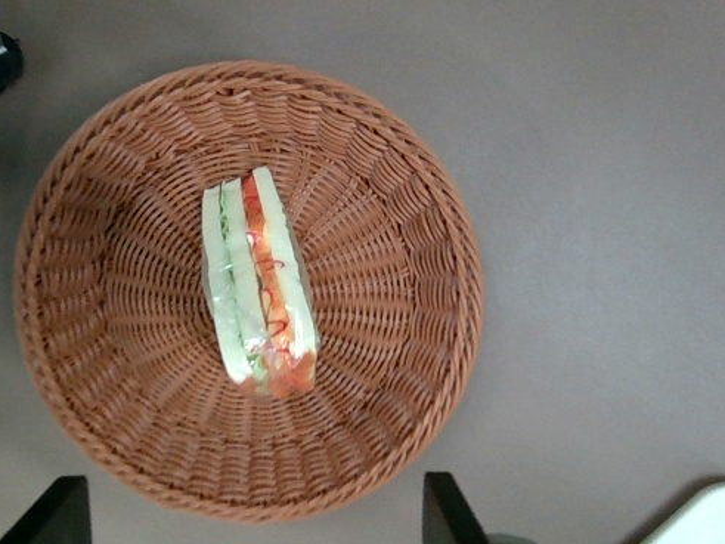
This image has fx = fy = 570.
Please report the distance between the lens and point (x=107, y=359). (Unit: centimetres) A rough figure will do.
39 centimetres
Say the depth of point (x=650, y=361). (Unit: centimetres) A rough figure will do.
42 centimetres
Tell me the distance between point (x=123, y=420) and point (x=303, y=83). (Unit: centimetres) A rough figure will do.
25 centimetres
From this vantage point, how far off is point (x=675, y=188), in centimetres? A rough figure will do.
41 centimetres
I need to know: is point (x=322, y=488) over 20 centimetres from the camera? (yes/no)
Yes
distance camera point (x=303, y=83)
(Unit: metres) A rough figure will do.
0.34 metres
